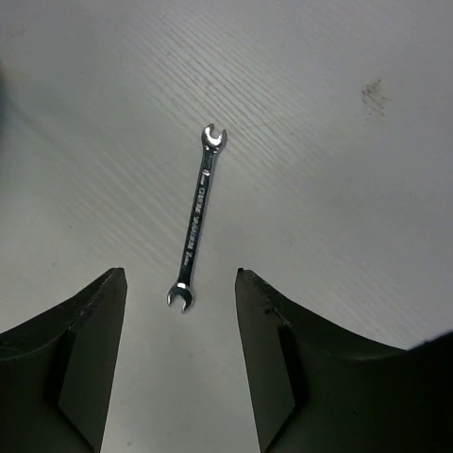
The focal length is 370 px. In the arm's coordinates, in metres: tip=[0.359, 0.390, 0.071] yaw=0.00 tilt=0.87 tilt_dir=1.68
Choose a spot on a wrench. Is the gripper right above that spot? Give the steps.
Wrench: at (180, 290)
Where the gripper would land: (196, 261)
Offset right in the image: about -0.009 m
Offset up in the image: about -0.017 m
Image right, in the arm's axes = (cos(yaw), sin(yaw)) = (cos(0.00), sin(0.00)) = (1.000, 0.000)
Image up, in the arm's axes = (-sin(yaw), cos(yaw)) = (0.000, 1.000)
Move = offset right * image right + offset up * image up = -0.009 * (1.000, 0.000) + (-0.017) * (0.000, 1.000) = (-0.009, -0.017) m
Target = tip + move = (0.359, 0.390) + (-0.009, -0.017) = (0.350, 0.373) m
Distance to move = sqrt((-0.009)^2 + (-0.017)^2) = 0.019 m
Lined up (within 0.02 m)? 0.019 < 0.02, so yes
